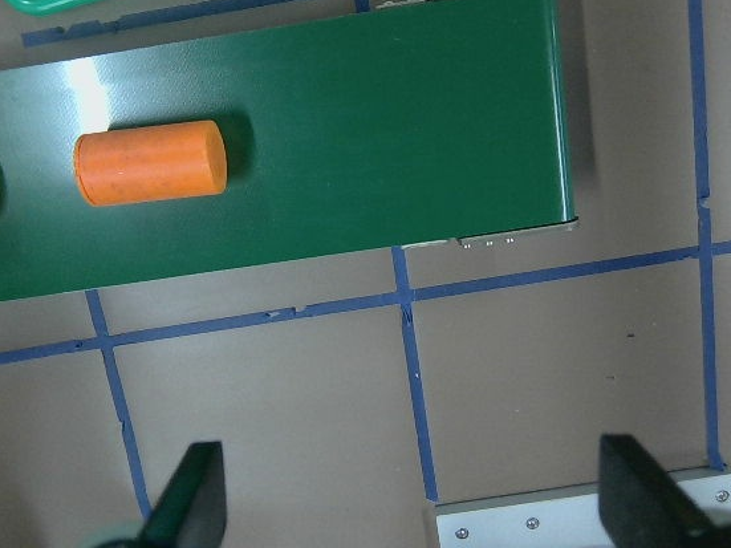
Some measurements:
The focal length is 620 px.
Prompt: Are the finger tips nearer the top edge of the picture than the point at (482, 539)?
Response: Yes.

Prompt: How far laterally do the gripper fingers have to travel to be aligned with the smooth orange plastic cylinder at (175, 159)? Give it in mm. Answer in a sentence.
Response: To line the gripper up with the smooth orange plastic cylinder at (175, 159), it needs to move 123 millimetres to the left.

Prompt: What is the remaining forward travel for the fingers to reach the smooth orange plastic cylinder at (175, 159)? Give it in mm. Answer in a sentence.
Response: Counting only the direction the gripper points, the smooth orange plastic cylinder at (175, 159) is ahead of the jaw tips by 216 millimetres.

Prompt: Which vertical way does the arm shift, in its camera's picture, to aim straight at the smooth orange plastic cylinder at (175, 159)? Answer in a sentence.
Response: To face the smooth orange plastic cylinder at (175, 159) head-on, the arm should shift in its camera frame up.

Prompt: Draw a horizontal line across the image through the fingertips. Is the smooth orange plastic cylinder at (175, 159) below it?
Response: No.

